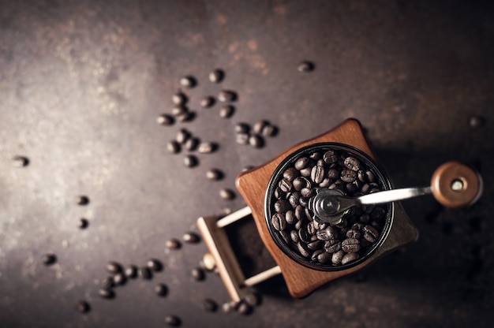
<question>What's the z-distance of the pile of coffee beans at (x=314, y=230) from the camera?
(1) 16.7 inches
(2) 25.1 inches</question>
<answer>(1)</answer>
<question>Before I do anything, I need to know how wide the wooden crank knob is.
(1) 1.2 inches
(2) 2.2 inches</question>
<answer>(1)</answer>
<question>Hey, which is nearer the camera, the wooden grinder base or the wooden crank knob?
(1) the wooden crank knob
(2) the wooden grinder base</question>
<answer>(1)</answer>
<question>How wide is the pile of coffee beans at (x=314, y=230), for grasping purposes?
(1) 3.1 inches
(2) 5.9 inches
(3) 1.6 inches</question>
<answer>(1)</answer>
